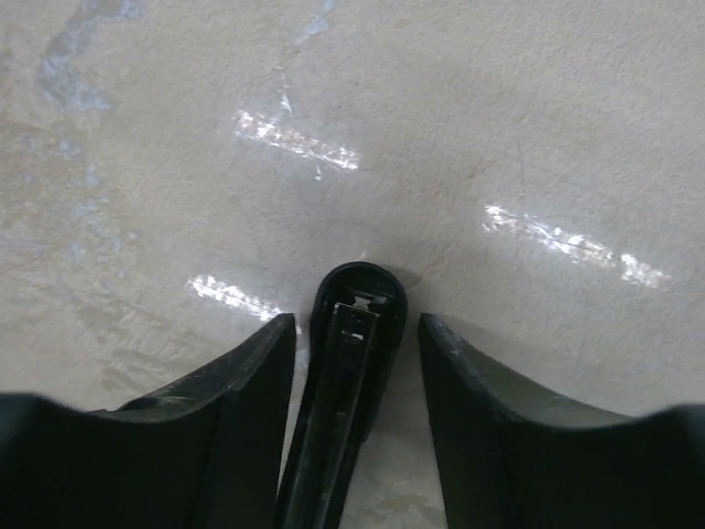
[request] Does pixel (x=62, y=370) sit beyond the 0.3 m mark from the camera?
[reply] no
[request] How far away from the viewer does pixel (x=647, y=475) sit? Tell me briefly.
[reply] Pixel (x=647, y=475) has a depth from the camera of 0.040 m.
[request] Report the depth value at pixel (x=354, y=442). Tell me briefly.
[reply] The estimated depth of pixel (x=354, y=442) from the camera is 0.135 m.
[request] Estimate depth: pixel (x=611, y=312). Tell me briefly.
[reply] Pixel (x=611, y=312) lies at roughly 0.142 m from the camera.
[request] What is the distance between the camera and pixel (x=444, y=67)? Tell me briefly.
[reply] Relative to the camera, pixel (x=444, y=67) sits at a depth of 0.141 m.
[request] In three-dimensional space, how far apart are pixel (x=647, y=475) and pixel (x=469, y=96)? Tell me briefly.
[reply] distance from pixel (x=647, y=475) to pixel (x=469, y=96) is roughly 0.126 m
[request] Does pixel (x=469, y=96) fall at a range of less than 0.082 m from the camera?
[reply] no
